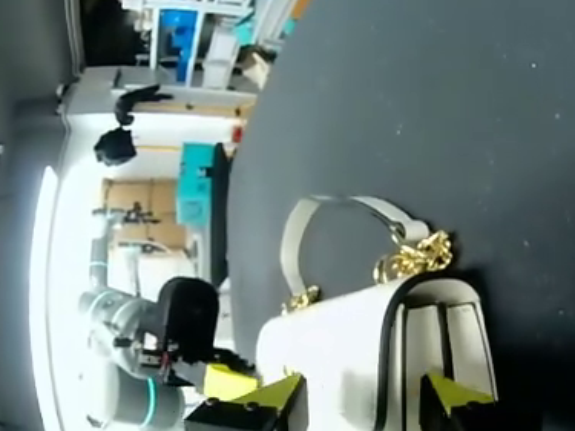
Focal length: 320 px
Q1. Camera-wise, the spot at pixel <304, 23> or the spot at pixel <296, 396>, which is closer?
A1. spot at pixel <296, 396>

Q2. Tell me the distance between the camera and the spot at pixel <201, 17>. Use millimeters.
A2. 2538

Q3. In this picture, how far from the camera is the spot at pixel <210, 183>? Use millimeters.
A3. 1498

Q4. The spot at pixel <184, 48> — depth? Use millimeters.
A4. 2975

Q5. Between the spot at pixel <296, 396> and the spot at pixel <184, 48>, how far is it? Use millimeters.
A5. 3584

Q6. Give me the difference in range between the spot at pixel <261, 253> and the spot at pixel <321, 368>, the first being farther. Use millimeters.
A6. 345

